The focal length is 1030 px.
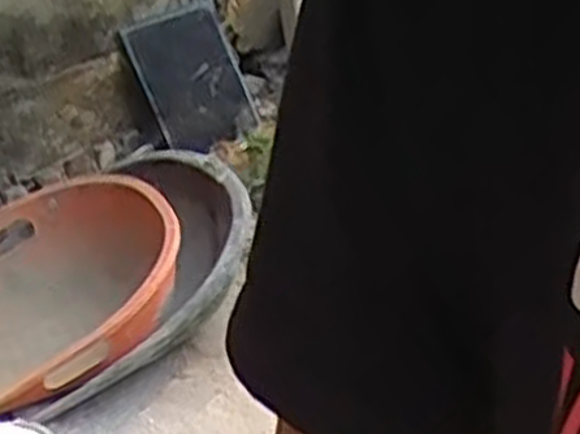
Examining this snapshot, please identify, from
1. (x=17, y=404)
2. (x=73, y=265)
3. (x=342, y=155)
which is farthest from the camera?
(x=73, y=265)

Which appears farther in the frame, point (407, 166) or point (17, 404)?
point (17, 404)

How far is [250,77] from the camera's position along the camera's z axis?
2263 millimetres

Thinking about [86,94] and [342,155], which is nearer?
[342,155]

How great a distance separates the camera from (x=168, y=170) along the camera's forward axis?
4.633 ft

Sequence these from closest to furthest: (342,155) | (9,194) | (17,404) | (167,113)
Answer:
(342,155)
(17,404)
(9,194)
(167,113)

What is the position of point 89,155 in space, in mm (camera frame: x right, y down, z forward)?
(-355, -109, 1795)

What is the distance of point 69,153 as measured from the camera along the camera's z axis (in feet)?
5.767

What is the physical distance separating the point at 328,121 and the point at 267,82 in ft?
6.629

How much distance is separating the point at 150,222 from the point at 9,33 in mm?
395

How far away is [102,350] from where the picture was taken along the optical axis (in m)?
1.174

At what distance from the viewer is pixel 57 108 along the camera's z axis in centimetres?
168.8

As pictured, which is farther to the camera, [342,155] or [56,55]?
[56,55]

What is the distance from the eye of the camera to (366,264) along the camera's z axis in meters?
0.319

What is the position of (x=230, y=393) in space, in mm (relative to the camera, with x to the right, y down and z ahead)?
(-71, 212, 1230)

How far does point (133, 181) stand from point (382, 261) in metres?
1.108

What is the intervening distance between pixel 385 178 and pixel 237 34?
1862 millimetres

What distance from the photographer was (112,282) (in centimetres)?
139.1

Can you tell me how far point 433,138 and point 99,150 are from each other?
5.069 feet

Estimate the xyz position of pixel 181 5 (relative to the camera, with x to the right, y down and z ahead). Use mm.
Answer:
(-205, -399, 1928)

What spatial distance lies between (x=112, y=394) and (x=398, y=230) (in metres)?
0.917

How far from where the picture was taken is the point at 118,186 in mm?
1389

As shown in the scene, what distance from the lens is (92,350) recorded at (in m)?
1.174
